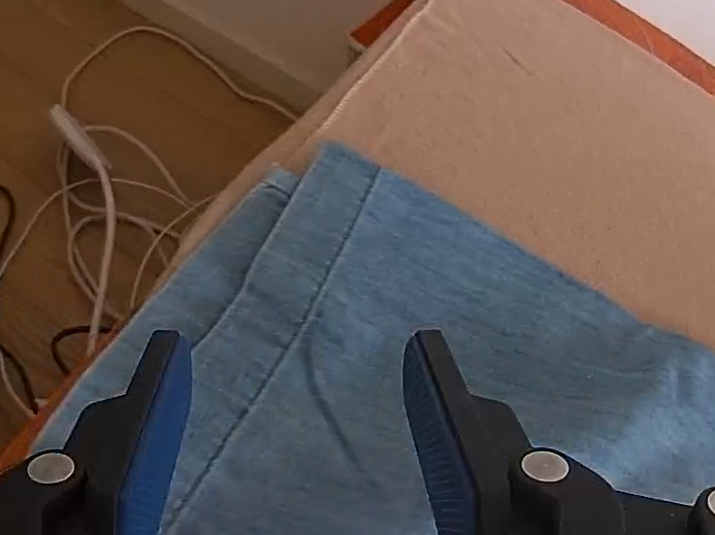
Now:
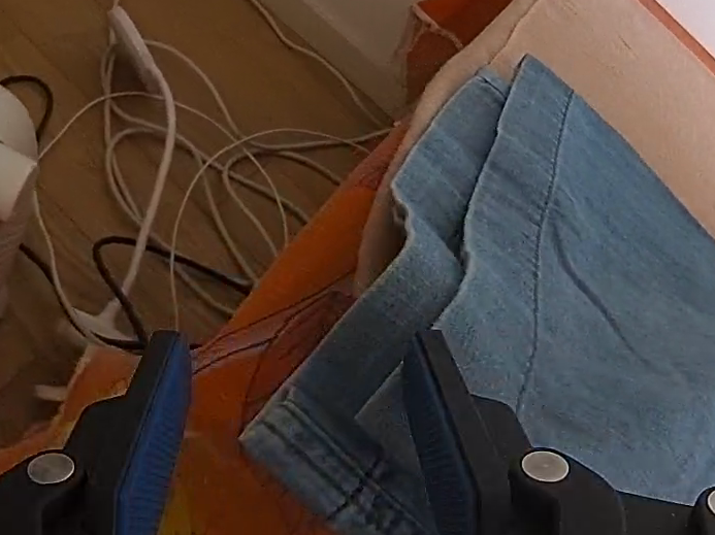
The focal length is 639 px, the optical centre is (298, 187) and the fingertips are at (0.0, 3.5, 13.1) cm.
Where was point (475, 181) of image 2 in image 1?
[221, 315]
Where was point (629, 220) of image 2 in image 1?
[443, 299]
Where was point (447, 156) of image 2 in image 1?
[196, 288]
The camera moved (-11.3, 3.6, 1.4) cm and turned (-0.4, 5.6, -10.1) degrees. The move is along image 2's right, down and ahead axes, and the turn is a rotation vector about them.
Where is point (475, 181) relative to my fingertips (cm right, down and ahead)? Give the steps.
In image 1: (221, 315)
Lens distortion: small
With the camera's turn undone = (221, 315) rotated by (0.4, -5.6, 10.1) degrees = (136, 291)
Shift in x = 136 - 475 = -339 px
Pixels from centre = 136 - 298 = -162 px
Depth = (focal length * move right - pixels from centre * move ahead) / shift = (639 * (-11.3) - (-162) * 1.4) / (-339) = (-7220.7 - (-226.8)) / (-339) = -6993.9 / (-339) = 20.6 cm
Right of the camera = (x - centre x) * depth / focal length = (475 - 298) * 20.6 / 639 = 5.7 cm
Down from the camera = (y - centre y) * depth / focal length = (181 - 187) * 20.6 / 639 = -0.2 cm
Offset = (right, down, depth) - fingertips = (5.7, -0.2, 20.6) - (0.0, 3.5, 13.1) = (5.7, -3.7, 7.5) cm
Would closing now pinch that exact spot? no
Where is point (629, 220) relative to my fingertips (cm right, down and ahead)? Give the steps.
In image 1: (443, 299)
Lens distortion: too large to triangulate
Estimated depth ~ 23.7 cm
Right of the camera ~ 13.6 cm
Down from the camera ~ 1.3 cm
Offset = (right, down, depth) - fingertips = (13.6, 1.3, 23.7) - (0.0, 3.5, 13.1) = (13.6, -2.2, 10.6) cm
Would closing now pinch that exact spot? no
